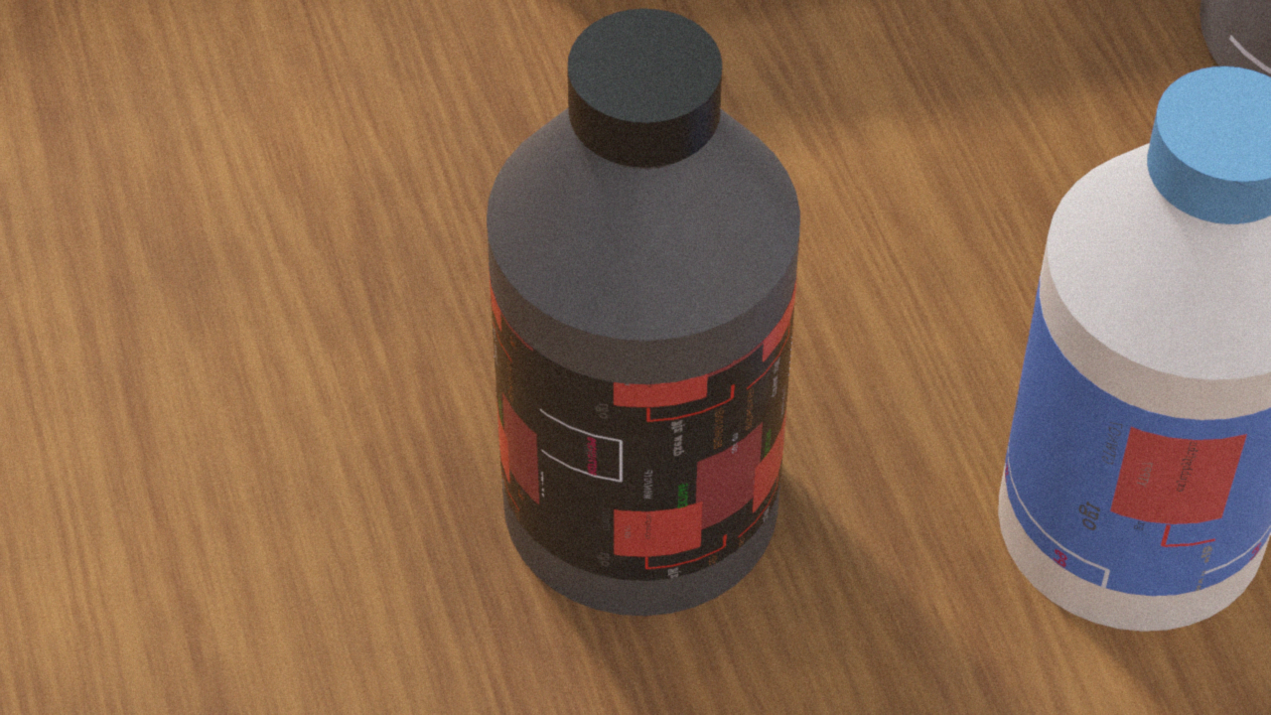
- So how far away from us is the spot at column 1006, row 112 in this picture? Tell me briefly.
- 73.9 cm.
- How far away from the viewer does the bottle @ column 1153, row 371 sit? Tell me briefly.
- Approximately 56.9 cm.
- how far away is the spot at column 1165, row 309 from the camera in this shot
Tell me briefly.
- Estimated at 56.4 cm.
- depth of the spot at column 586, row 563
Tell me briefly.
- Looks like 63.2 cm.
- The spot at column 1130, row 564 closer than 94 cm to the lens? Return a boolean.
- true
